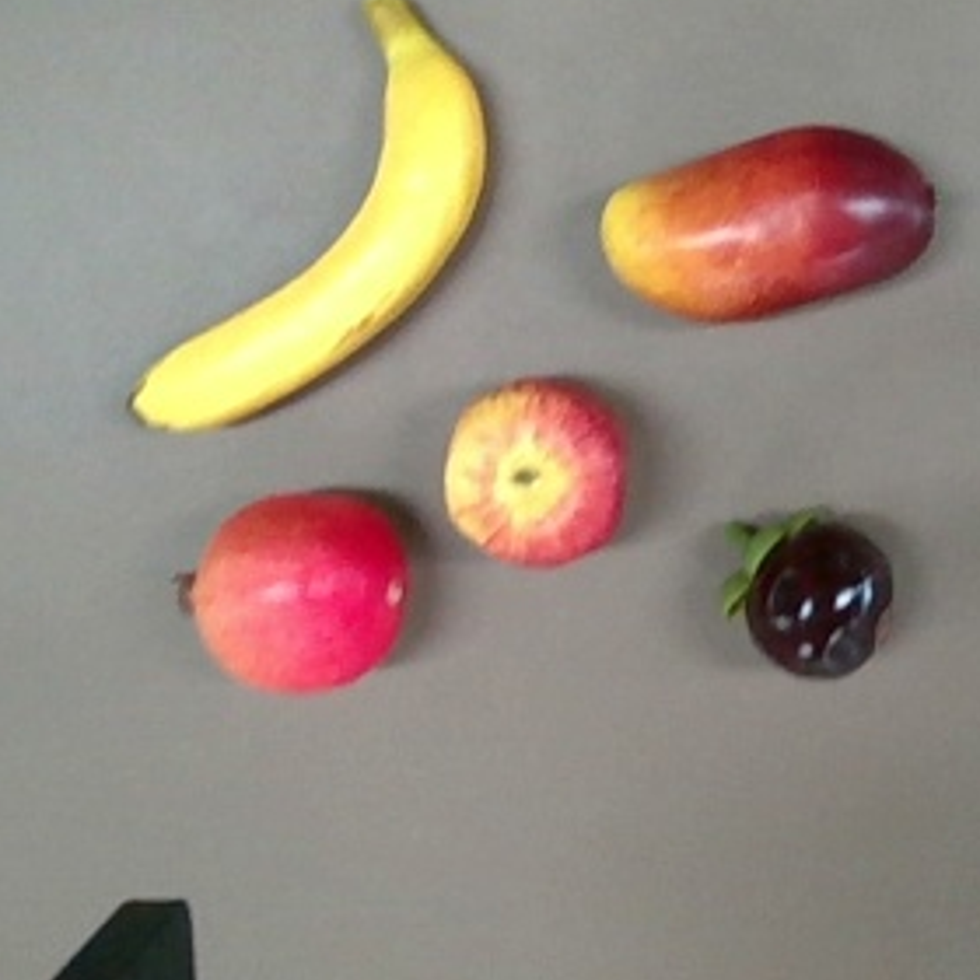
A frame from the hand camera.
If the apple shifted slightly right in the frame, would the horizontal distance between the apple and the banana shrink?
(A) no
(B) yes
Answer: A
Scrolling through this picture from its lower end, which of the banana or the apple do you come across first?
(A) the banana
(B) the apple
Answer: B
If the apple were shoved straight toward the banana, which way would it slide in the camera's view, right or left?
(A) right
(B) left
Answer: B
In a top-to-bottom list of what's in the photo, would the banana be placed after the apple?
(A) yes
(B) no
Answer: B
